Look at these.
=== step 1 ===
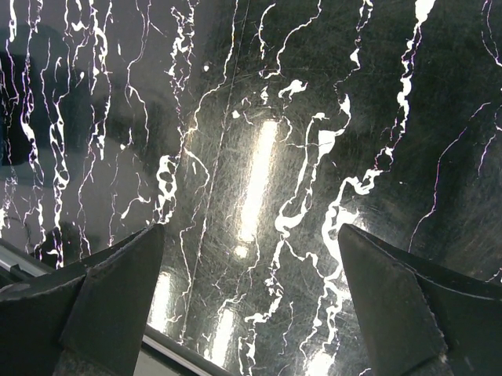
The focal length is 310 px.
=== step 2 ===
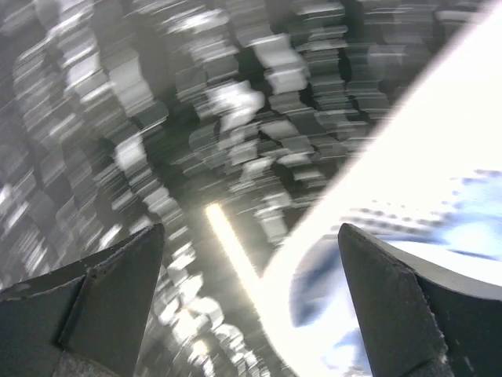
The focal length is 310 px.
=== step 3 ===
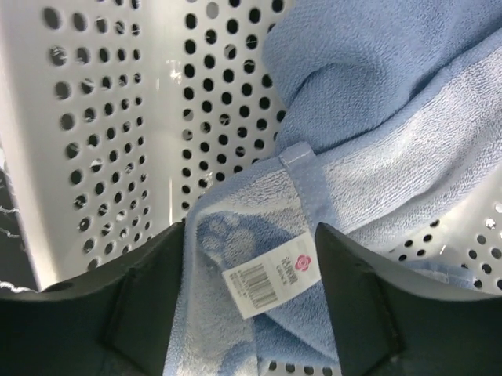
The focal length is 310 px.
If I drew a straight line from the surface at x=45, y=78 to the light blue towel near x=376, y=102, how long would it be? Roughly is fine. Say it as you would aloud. one hundred forty-one millimetres
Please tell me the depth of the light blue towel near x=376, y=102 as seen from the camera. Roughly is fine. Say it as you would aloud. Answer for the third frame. one hundred fifty-three millimetres
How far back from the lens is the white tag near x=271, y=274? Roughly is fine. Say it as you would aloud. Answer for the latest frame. one hundred sixty-two millimetres
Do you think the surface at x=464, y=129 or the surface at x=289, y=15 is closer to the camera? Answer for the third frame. the surface at x=289, y=15
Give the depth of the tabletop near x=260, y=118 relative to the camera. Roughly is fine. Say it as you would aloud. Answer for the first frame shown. two hundred fifty-three millimetres
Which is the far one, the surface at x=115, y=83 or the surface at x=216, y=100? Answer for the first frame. the surface at x=115, y=83
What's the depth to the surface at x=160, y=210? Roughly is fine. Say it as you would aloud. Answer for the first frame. three hundred fifteen millimetres
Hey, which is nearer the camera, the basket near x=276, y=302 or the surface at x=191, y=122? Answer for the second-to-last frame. the basket near x=276, y=302
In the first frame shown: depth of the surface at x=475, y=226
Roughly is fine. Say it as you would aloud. two hundred six millimetres
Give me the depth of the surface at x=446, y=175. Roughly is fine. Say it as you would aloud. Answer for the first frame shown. two hundred seven millimetres
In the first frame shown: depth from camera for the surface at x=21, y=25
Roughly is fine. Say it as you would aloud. three hundred forty-eight millimetres
